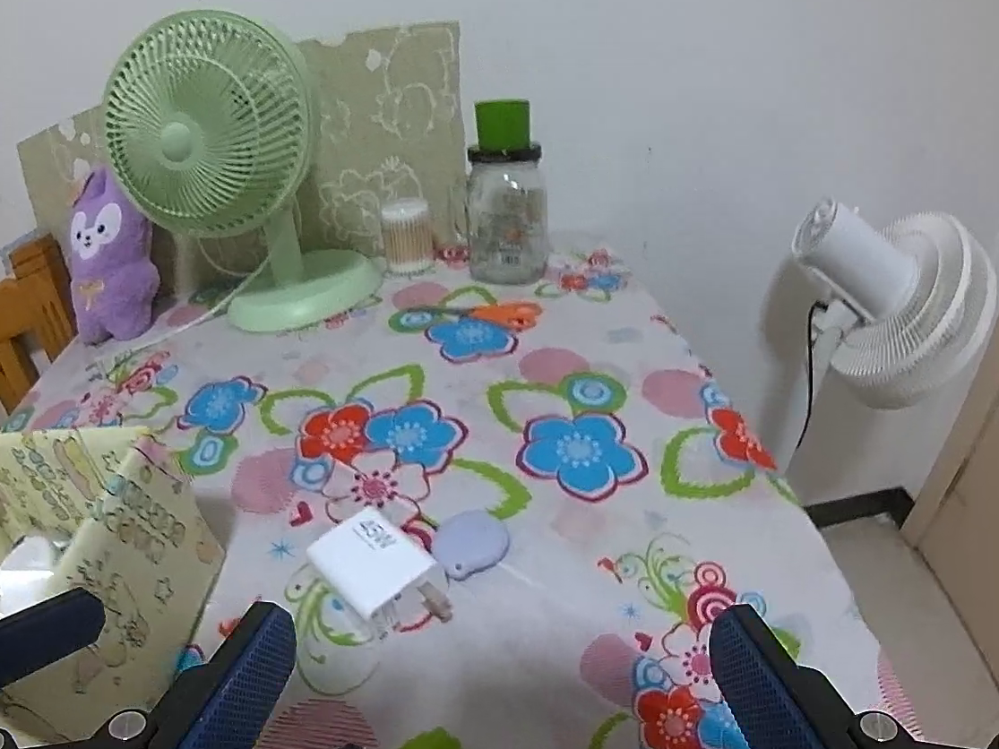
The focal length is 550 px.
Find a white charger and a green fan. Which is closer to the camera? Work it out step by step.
White charger: at (363, 557), depth ≈ 25.5 cm
Green fan: at (209, 105), depth ≈ 31.7 cm
Comparison: 25.5 < 31.7
Closer: white charger
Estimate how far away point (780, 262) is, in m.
0.701
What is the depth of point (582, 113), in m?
0.552
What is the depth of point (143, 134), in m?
0.327
